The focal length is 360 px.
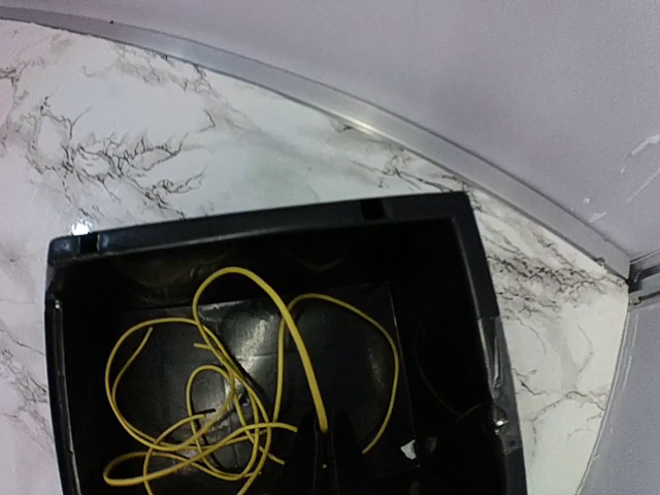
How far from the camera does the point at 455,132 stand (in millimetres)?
218

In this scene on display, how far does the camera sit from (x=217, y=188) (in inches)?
7.51

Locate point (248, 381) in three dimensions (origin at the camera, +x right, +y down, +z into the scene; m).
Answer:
(-0.034, 0.063, 0.155)

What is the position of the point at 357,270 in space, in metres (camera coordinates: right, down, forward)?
(0.015, 0.011, 0.151)

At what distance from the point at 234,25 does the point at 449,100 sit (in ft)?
0.512

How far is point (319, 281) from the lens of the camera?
0.510ft

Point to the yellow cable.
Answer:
(232, 431)

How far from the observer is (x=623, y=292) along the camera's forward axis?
191 mm

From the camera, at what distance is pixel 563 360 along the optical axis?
0.172m

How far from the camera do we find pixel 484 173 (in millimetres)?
213

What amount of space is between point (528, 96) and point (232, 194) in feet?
0.578

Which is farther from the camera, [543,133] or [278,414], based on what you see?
[543,133]

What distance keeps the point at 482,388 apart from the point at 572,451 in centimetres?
14.6

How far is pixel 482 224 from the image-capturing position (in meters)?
0.196

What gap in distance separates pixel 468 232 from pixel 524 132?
131mm

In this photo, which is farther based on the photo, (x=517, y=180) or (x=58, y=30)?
(x=58, y=30)

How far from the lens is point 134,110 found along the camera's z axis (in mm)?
206

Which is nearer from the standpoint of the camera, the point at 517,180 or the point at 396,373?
the point at 396,373

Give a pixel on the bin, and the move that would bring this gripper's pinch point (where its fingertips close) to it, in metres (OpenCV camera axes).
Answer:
(268,219), offset (-0.017, -0.059, 0.011)
